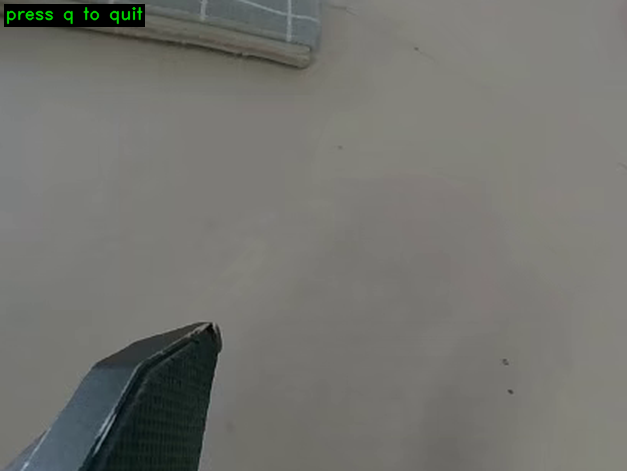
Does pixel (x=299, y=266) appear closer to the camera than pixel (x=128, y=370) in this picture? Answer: No.
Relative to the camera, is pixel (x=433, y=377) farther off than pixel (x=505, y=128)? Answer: No.
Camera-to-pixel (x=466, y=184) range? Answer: 27.9 centimetres.
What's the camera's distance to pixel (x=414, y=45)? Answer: 34.1 centimetres.
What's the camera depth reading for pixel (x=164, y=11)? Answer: 27.8 centimetres.
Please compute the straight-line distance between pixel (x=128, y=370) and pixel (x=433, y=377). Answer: 14.7 centimetres.
